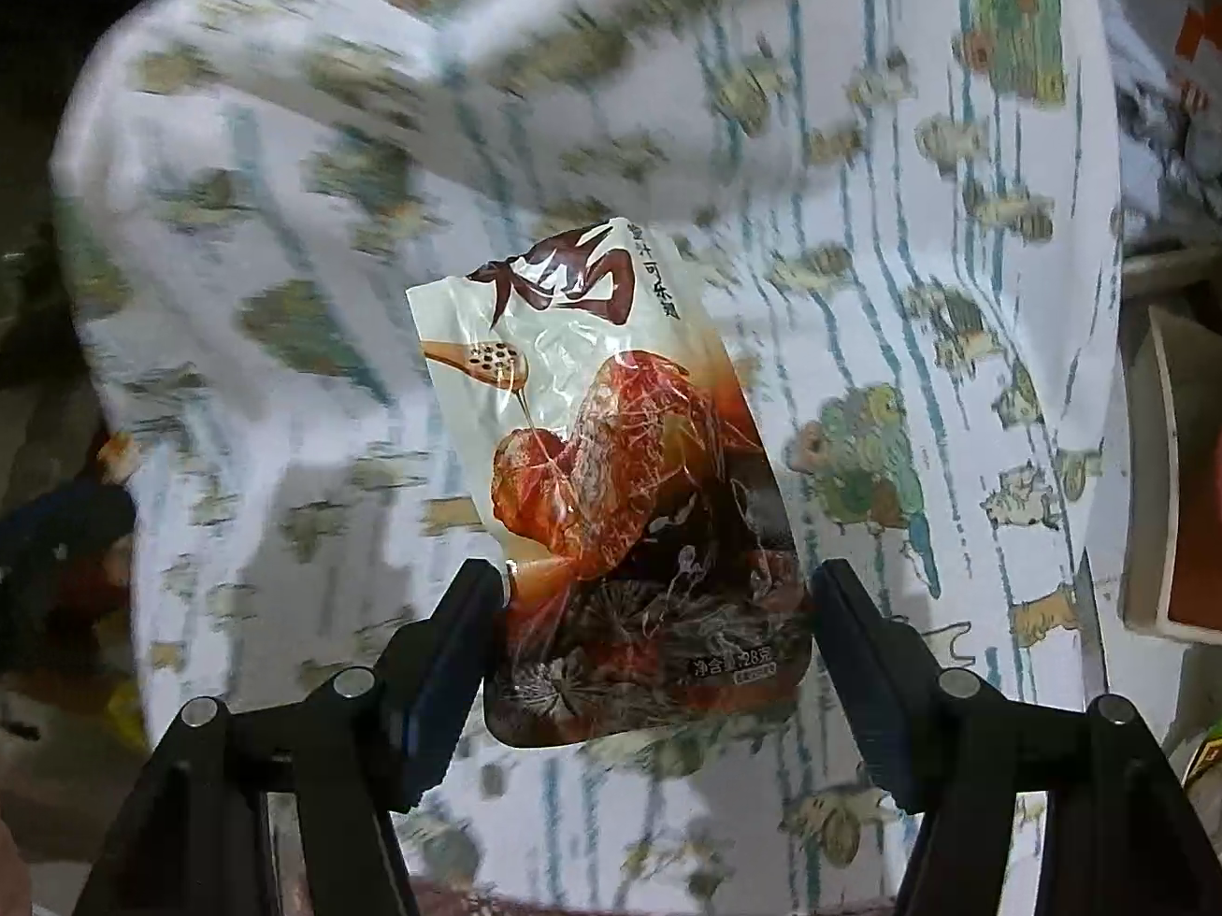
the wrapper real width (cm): 6
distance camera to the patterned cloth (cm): 21
